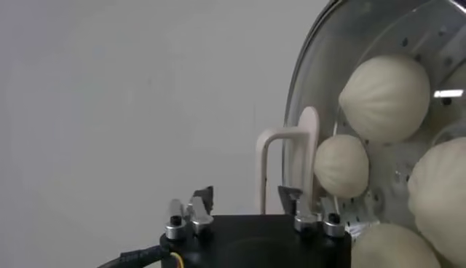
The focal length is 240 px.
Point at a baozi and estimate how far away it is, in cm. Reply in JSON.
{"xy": [341, 167], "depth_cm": 26.3}
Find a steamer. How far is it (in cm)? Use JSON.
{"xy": [320, 73], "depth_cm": 27.8}
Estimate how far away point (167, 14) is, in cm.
47.2
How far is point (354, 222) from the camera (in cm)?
29.0
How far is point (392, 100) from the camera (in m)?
0.187
